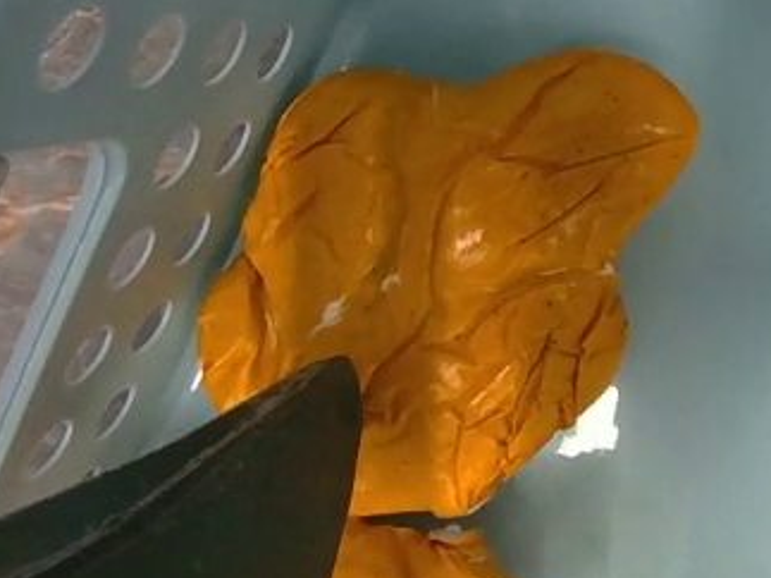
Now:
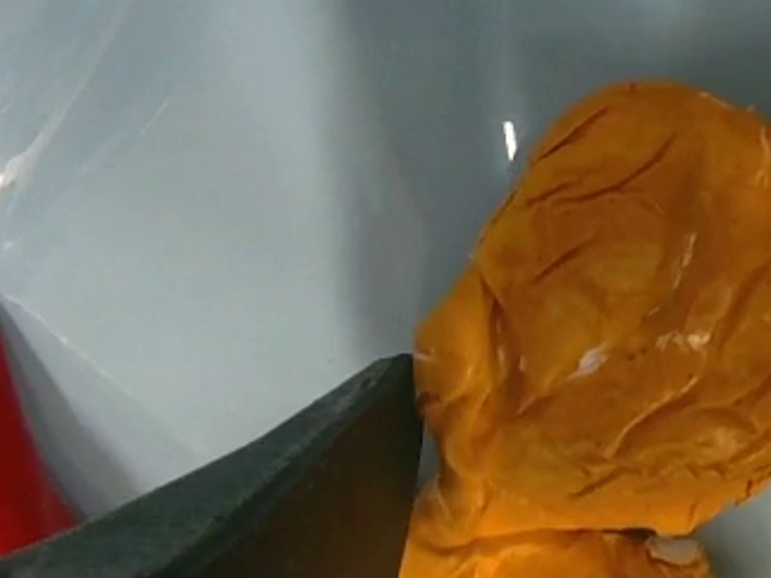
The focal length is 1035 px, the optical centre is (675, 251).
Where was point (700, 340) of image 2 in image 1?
moved
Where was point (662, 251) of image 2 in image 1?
moved
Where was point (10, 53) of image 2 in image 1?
hidden
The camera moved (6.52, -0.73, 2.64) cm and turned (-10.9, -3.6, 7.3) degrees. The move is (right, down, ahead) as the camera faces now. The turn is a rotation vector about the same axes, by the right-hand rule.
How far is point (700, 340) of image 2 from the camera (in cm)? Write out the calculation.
Same point in image 1: it moved, so can't triangulate
Depth by eye ~ 12.2 cm
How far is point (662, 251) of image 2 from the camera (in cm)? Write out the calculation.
Same point in image 1: it moved, so can't triangulate
Depth by eye ~ 12.0 cm
